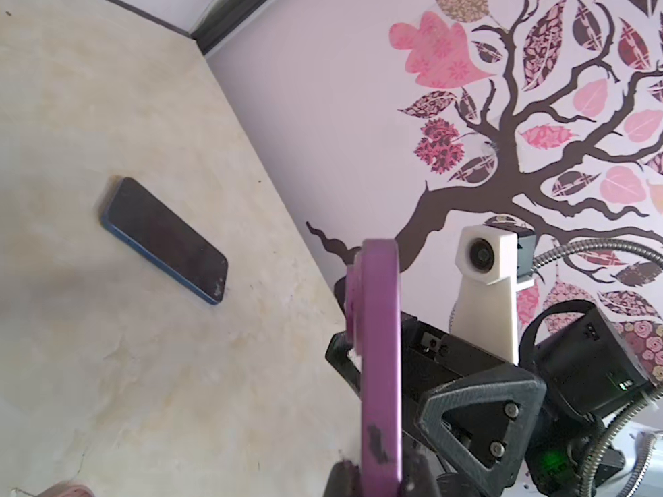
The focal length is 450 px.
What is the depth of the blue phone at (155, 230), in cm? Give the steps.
Actual size: about 14.9 cm
Edges: (106, 193), (225, 284)
Apparent size = sqrt((225 - 106)^2 + (284 - 193)^2) = 150 px
Depth = focal length * actual size / apparent size = 450 * 14.9 / 150 = 44.7 cm
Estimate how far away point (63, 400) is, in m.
0.314
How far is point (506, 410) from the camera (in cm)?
24.8
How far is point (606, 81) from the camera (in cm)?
69.5
